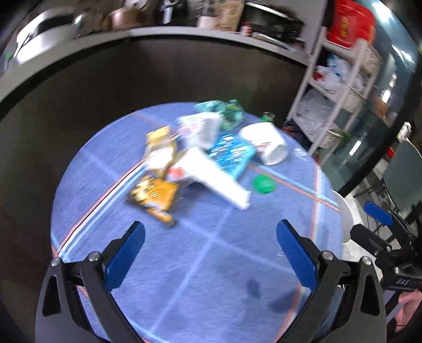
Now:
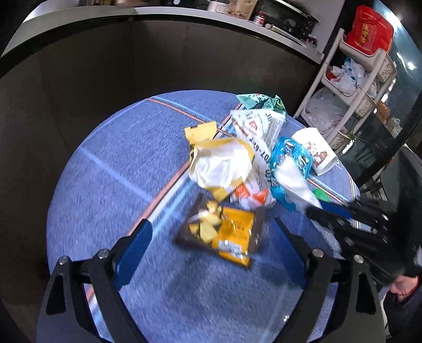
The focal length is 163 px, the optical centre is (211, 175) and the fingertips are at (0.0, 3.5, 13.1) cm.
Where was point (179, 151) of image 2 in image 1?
[144, 148]
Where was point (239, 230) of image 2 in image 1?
[162, 195]
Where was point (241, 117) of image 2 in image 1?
[188, 120]
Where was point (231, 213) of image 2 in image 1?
[159, 183]
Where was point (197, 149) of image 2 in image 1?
[151, 146]
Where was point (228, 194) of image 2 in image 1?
[163, 173]
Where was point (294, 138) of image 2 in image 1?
[240, 133]
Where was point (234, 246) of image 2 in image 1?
[158, 205]
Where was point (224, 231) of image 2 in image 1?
[151, 194]
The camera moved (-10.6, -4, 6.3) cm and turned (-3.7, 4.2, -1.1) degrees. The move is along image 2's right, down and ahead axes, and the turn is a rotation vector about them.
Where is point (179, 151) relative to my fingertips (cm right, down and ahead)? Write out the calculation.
Same point in image 1: (144, 148)
Lens distortion: too large to triangulate
Estimated depth ≈ 21.3 cm
Right of the camera ≈ -4.2 cm
Down from the camera ≈ -3.3 cm
Offset = (right, down, depth) - fingertips = (-4.2, -3.3, 21.3) - (0.0, 3.5, 13.1) = (-4.2, -6.8, 8.2) cm
Between the fingers? no
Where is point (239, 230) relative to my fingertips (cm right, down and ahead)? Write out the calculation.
Same point in image 1: (162, 195)
Lens distortion: small
Corrected for the turn = (162, 195) rotated by (3.7, -4.2, 1.1) degrees = (149, 184)
Shift in x = 149 - 239 = -90 px
Pixels from centre = 149 - 211 = -62 px
Depth = (focal length · move right - pixels from centre · move ahead) / shift = (163 · (-10.6) - (-62) · 6.3) / (-90) = (-1727.8 - (-390.6)) / (-90) = -1337.2 / (-90) = 14.9 cm
Right of the camera ≈ 2.7 cm
Down from the camera ≈ 5.3 cm
Offset = (right, down, depth) - fingertips = (2.7, 5.3, 14.9) - (0.0, 3.5, 13.1) = (2.7, 1.8, 1.8) cm
Between the fingers? no
